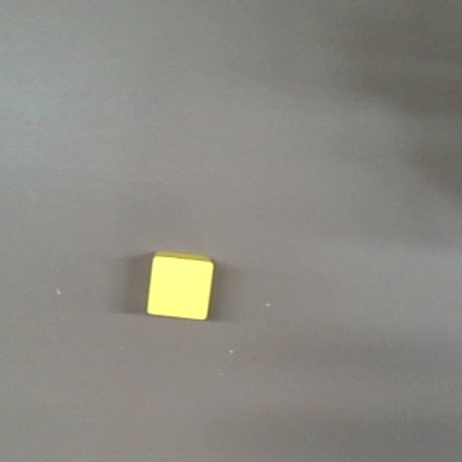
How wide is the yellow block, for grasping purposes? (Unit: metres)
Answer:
about 0.052 m
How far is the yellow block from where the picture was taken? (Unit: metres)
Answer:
about 0.501 m
